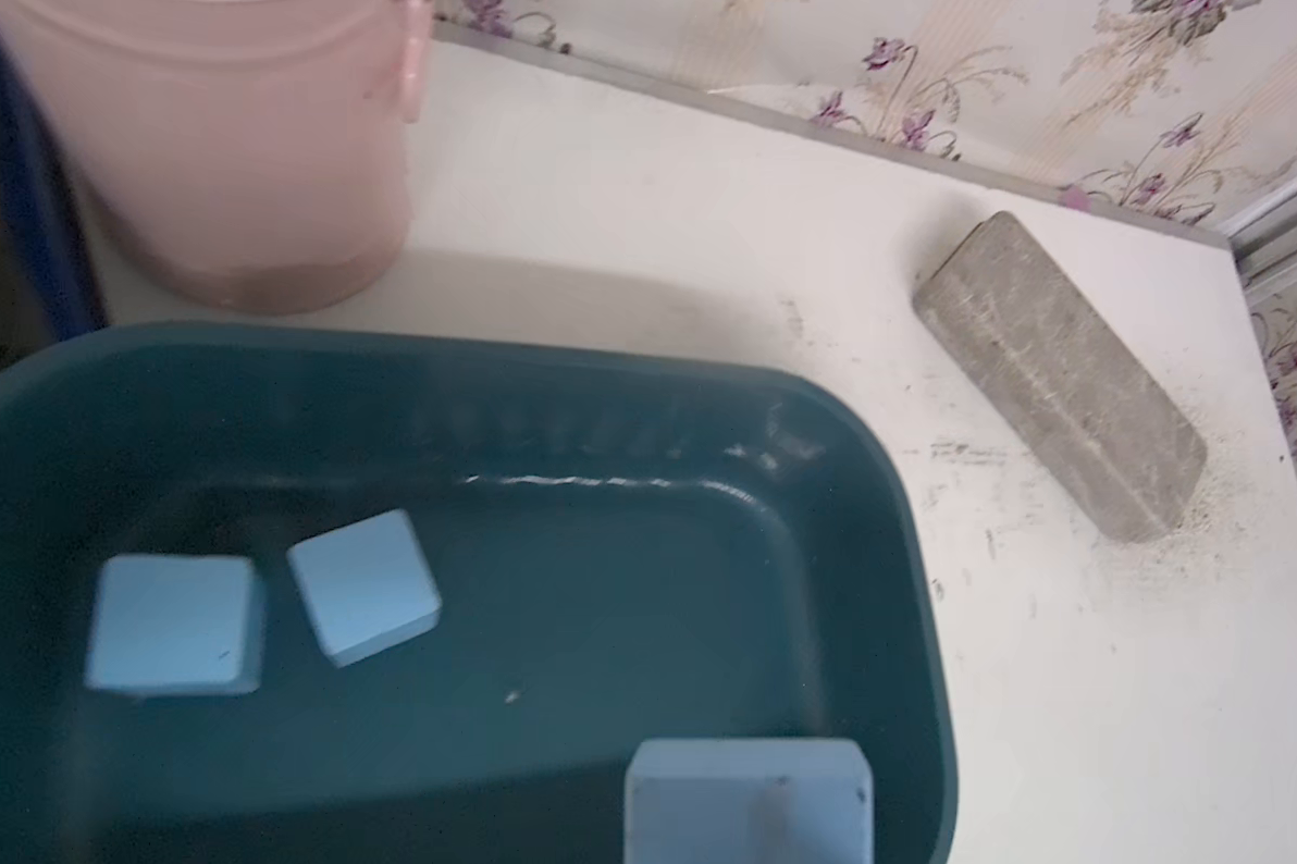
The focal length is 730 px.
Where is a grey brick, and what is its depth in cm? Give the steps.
Location: (1059, 374)
Edge pixels: (953, 251), (1182, 520)
Apparent span = sqrt((1182 - 953)^2 + (520 - 251)^2) = 353 px
Real span: about 16.3 cm
Depth = focal length * real span / apparent span = 730 * 16.3 / 353 = 33.7 cm
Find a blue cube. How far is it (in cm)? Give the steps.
Location: (171, 625)
Edge pixels: (172, 694), (176, 556)
Apparent span = sqrt((176 - 172)^2 + (694 - 556)^2) = 138 px
Real span: about 3.2 cm
Depth = focal length * real span / apparent span = 730 * 3.2 / 138 = 16.9 cm
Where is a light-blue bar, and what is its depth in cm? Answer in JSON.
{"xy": [742, 831], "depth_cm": 8.0}
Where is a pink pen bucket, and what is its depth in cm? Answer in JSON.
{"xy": [227, 120], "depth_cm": 17.3}
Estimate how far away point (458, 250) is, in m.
0.270
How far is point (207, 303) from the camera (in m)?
0.231
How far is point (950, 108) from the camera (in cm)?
41.0
